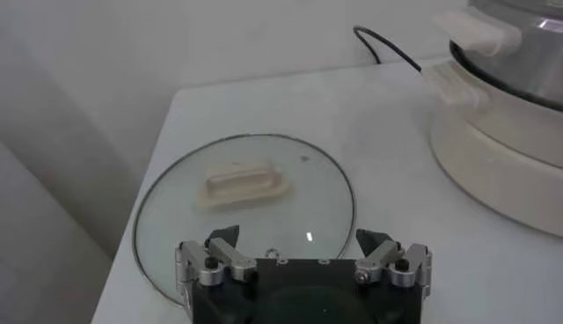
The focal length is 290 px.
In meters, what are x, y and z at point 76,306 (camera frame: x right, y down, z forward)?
(-0.458, 0.317, 0.633)

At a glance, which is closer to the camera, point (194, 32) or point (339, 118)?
point (339, 118)

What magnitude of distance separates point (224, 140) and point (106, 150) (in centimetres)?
39.6

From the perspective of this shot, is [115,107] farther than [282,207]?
Yes

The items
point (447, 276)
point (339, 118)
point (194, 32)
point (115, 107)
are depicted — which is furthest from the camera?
point (115, 107)

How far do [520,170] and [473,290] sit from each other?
13.4 cm

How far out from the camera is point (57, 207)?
2.047 ft

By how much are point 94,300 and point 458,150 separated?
0.831 metres

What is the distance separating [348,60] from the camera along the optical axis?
636 mm

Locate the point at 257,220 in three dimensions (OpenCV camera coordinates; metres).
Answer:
(-0.031, 0.069, 0.351)

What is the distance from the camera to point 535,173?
11.43 inches

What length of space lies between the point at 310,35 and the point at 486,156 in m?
0.405

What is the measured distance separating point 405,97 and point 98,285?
83.5 cm

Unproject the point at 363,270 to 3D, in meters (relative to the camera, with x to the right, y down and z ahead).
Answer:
(0.041, 0.054, 0.146)

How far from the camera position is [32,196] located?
56.3cm

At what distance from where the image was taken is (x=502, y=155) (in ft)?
1.010

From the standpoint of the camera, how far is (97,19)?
0.513m

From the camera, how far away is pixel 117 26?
525 millimetres

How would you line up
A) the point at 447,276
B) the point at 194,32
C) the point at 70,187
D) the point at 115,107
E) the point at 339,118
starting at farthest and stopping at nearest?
the point at 70,187
the point at 115,107
the point at 194,32
the point at 339,118
the point at 447,276

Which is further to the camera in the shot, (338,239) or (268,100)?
(268,100)

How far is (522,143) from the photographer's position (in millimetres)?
287

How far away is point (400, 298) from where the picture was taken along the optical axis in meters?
0.136

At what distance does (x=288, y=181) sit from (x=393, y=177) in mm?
152
